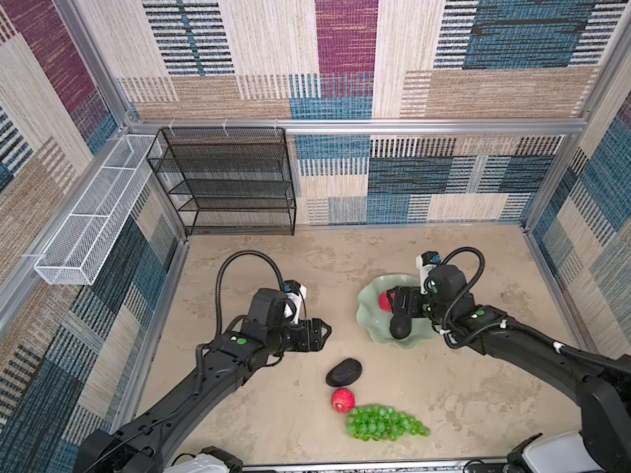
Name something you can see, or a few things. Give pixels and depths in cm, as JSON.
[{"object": "green grape bunch", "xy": [365, 422], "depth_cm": 80.2}, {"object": "black wire shelf rack", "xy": [219, 181], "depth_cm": 112.2}, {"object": "white wire mesh basket", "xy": [78, 255], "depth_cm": 71.4}]
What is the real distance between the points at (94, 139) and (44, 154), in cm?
17.0
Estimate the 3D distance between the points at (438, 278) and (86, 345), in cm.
77.2
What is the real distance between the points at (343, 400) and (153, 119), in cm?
86.2
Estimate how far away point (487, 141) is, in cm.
104.1
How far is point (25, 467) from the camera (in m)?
0.645
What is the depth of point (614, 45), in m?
0.832
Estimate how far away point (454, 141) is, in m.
1.037
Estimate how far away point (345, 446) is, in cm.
80.2
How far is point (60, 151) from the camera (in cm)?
74.5
